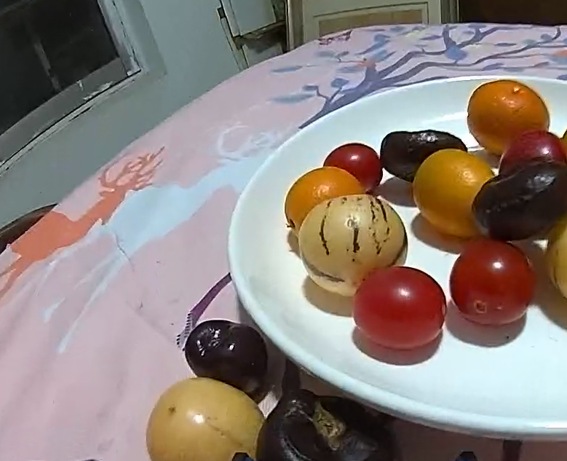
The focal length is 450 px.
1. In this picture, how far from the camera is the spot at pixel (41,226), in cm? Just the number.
39.2
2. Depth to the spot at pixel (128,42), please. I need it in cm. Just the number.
134.2
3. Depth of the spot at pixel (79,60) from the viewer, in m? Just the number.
1.292
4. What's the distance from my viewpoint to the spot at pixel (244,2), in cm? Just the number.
151.5
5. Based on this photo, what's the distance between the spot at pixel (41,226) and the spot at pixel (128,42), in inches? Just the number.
46.2
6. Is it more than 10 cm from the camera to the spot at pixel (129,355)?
Yes
